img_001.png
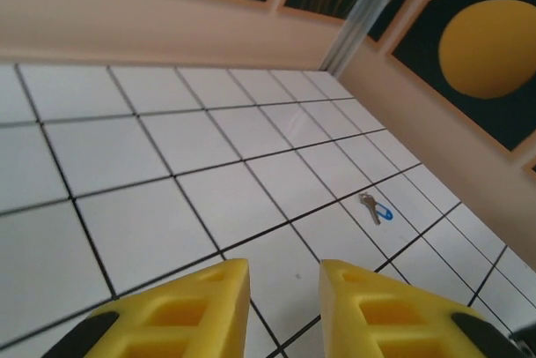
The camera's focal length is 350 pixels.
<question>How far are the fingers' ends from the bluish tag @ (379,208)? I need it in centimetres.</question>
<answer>44.2</answer>
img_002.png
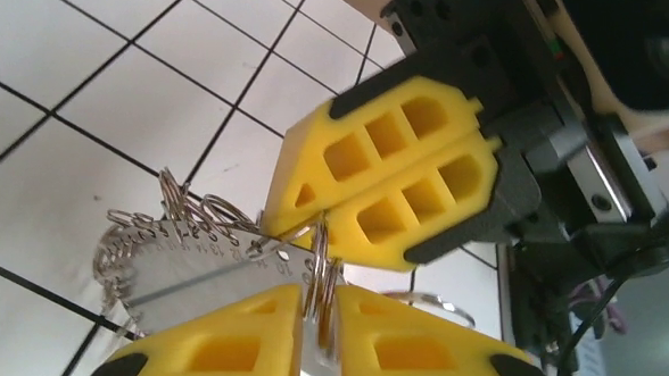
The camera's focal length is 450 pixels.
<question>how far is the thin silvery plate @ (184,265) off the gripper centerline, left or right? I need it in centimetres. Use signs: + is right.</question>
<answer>-3.8</answer>
